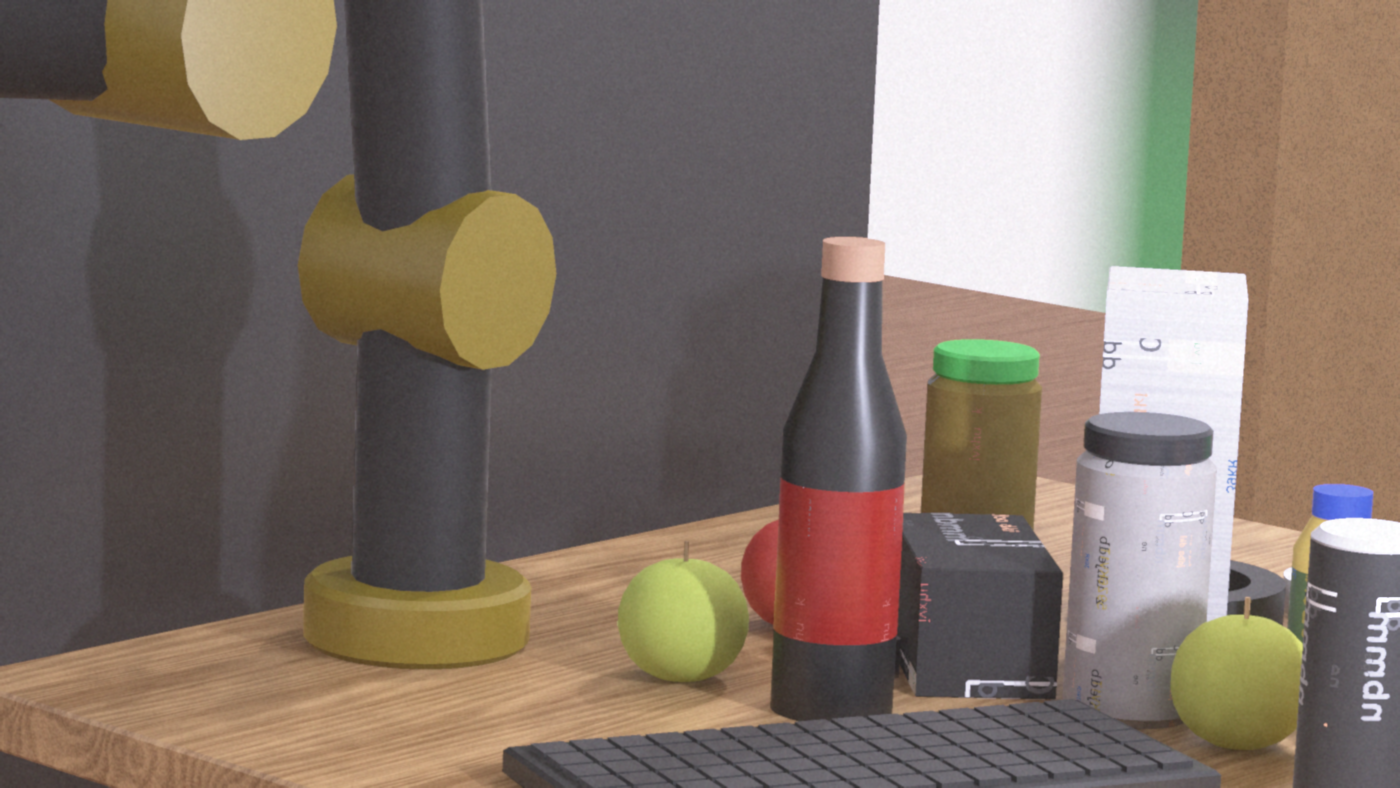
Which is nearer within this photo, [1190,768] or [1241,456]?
[1190,768]

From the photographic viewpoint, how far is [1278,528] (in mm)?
2429

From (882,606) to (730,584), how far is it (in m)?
0.094

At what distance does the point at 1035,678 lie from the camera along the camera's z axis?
79.19 inches

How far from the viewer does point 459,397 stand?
202.2 cm

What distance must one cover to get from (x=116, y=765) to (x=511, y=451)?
1.813 feet

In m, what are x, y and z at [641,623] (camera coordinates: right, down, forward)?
(-0.029, 0.113, 1.994)

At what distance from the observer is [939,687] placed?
6.589 feet

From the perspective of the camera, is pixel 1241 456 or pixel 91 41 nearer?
pixel 91 41

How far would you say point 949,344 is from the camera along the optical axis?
219.7 centimetres

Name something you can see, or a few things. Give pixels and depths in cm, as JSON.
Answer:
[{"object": "keyboard", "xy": [876, 754], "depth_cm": 184.1}, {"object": "jar", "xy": [1137, 561], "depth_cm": 194.6}]

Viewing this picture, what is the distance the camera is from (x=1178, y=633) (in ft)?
6.421

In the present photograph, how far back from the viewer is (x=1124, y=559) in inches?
76.68

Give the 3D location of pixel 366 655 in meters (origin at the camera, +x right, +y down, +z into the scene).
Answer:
(-0.166, 0.130, 2.020)

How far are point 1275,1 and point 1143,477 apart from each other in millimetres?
3204

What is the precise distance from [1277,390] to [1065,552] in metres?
2.874

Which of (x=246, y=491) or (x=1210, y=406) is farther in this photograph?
(x=246, y=491)

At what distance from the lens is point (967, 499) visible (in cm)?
217.5
